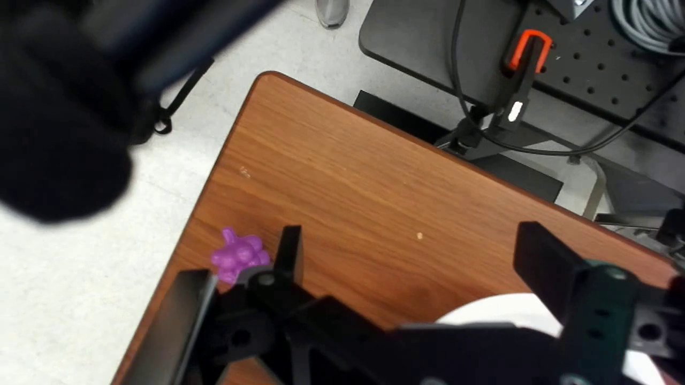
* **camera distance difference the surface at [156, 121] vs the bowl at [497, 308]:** 28.6 inches
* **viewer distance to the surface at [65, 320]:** 39.6 inches
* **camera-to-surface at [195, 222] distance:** 13.4 inches
